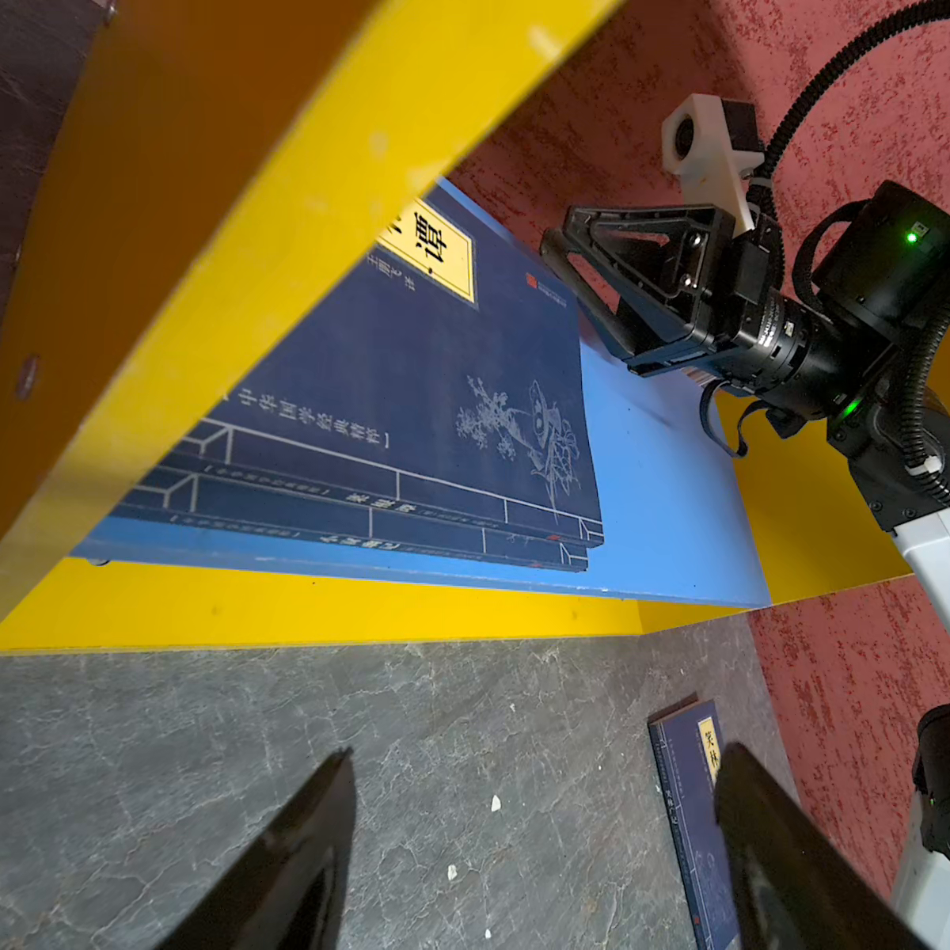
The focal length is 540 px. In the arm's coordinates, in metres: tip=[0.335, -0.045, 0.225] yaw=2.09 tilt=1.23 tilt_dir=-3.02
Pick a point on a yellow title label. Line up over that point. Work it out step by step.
Yellow title label: pixel (419, 235)
Spot straight below the gripper: (125, 824)
Gap right in the image ~ -0.015 m (measured parallel to the ground, though from here the point appears right of the landing spot)
Gap up in the image ~ 0.175 m
Image right, in the arm's axes = (cos(yaw), sin(yaw)) = (cos(2.09), sin(2.09)) = (-0.496, 0.868)
Image up, in the arm's axes = (-sin(yaw), cos(yaw)) = (-0.868, -0.496)
Move = gap right * image right + gap up * image up = -0.015 * (-0.496, 0.868) + 0.175 * (-0.868, -0.496) = (-0.144, -0.100) m
Goal = tip + move = (0.335, -0.045) + (-0.144, -0.100) = (0.191, -0.145) m
Length of the move = sqrt((-0.144)**2 + (-0.100)**2) = 0.175 m
Lined up before moving (within 0.02 m)? 0.175 >= 0.02, so no
